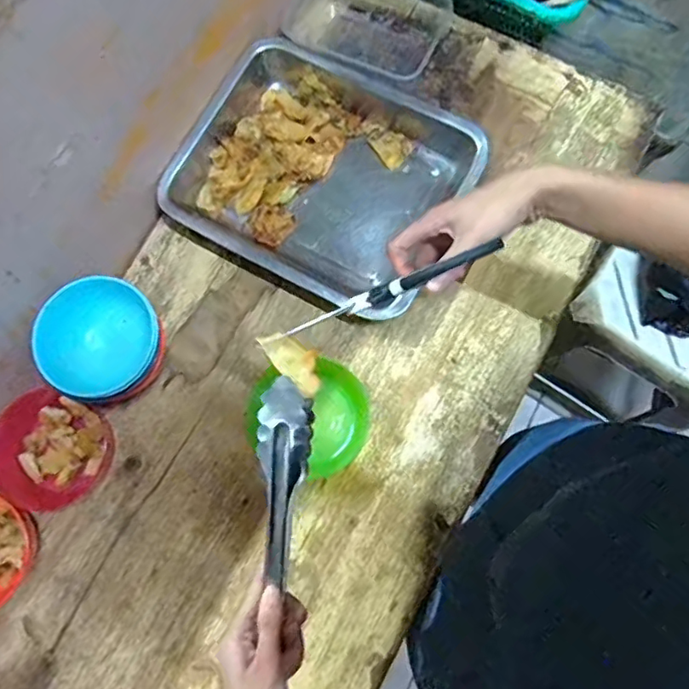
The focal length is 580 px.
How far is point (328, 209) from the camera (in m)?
0.60
